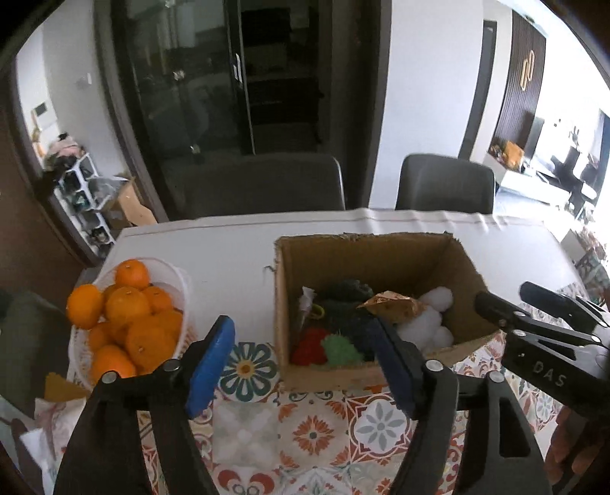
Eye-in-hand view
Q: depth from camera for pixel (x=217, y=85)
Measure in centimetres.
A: 94.4 cm
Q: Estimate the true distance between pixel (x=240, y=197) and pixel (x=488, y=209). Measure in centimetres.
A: 72.8 cm
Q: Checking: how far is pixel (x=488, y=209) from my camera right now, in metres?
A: 0.555 m
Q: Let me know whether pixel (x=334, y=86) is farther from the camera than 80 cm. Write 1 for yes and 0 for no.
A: 1
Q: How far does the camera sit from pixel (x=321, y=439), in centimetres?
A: 23.8 cm
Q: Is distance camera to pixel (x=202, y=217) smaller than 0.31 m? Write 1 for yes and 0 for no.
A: 0
